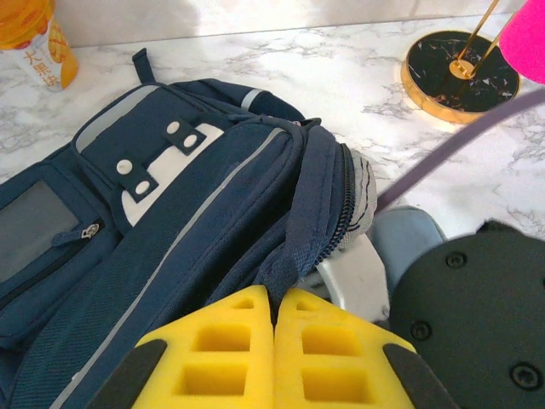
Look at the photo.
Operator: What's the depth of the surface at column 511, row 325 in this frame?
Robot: 9.1 cm
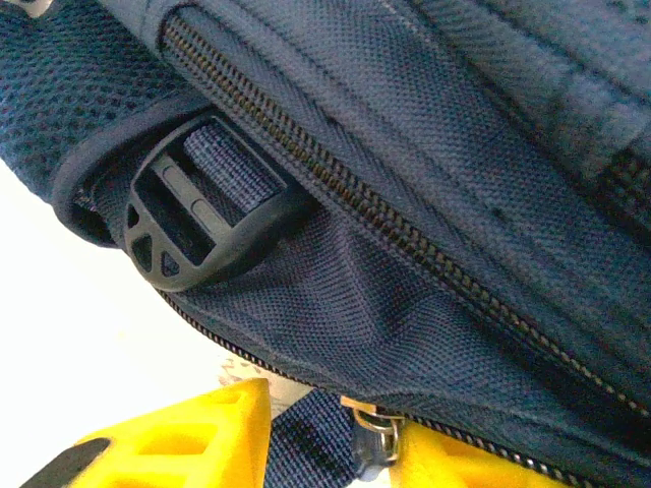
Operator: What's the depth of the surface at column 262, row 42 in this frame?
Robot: 6.2 cm
